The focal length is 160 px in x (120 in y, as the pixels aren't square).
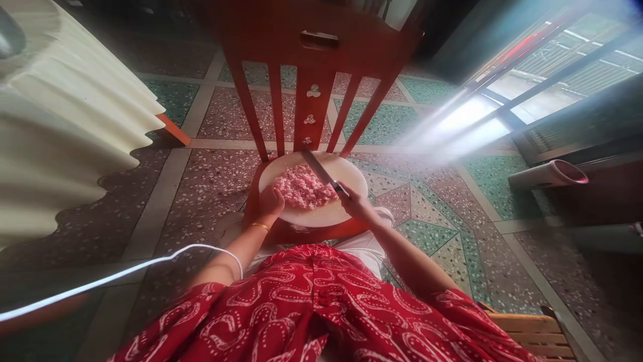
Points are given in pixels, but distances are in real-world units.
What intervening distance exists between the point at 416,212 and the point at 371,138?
88.1cm

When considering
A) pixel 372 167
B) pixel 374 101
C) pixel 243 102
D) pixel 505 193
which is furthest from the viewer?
pixel 505 193

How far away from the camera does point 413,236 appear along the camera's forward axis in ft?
3.299

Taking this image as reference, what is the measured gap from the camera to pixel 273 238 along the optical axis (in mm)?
867

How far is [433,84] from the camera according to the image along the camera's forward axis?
2248 mm

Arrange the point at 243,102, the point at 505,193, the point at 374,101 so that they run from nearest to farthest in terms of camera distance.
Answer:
the point at 243,102 < the point at 374,101 < the point at 505,193

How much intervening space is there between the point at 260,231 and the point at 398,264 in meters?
0.302

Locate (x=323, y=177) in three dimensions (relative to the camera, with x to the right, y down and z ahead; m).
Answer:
(0.006, -0.008, 0.427)

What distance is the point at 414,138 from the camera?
1.619m

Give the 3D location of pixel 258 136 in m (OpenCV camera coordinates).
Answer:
(-0.196, -0.176, 0.491)

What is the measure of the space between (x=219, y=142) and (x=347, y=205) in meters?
1.156

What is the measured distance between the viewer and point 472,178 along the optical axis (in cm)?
147.4

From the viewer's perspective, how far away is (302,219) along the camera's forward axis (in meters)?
0.480

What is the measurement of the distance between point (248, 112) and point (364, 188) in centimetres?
46.5

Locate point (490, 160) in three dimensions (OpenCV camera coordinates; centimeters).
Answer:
(184.7, -27.1, 172.5)

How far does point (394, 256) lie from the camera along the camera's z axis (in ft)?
1.000

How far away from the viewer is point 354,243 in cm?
54.2

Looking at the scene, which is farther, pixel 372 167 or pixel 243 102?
pixel 372 167

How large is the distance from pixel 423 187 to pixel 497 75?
10.191 feet

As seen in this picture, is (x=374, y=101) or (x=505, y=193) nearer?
(x=374, y=101)

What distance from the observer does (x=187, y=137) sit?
1.017 meters

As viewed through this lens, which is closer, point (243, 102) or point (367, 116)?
point (243, 102)

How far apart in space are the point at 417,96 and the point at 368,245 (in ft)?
8.071
